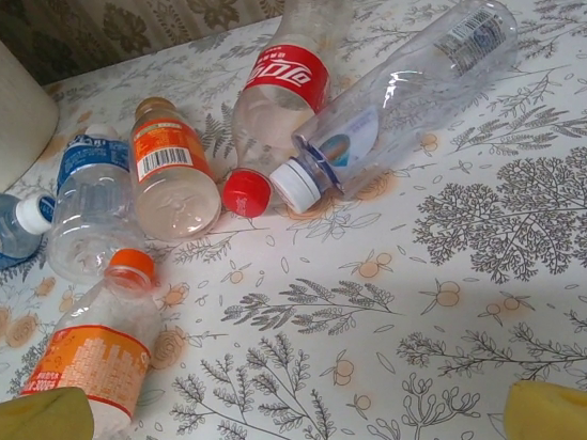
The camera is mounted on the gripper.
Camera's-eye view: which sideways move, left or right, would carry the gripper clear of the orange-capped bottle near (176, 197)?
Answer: right
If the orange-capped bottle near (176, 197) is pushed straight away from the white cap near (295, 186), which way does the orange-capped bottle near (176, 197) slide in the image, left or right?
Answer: left
